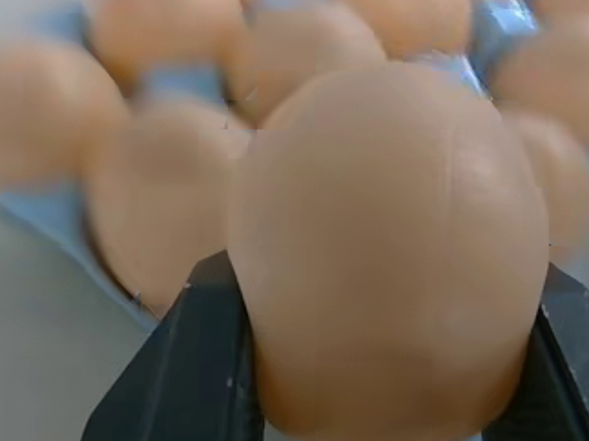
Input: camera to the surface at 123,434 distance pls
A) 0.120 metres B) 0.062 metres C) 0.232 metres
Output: B) 0.062 metres
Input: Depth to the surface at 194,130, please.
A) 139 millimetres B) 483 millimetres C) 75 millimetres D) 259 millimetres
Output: A) 139 millimetres
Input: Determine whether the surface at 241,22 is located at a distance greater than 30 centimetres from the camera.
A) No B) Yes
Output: A) No
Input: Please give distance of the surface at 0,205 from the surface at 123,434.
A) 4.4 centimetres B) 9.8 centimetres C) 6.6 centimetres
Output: B) 9.8 centimetres
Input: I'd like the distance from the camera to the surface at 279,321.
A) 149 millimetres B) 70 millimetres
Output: B) 70 millimetres
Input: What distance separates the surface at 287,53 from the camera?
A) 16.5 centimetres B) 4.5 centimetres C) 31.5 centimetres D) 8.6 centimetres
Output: A) 16.5 centimetres
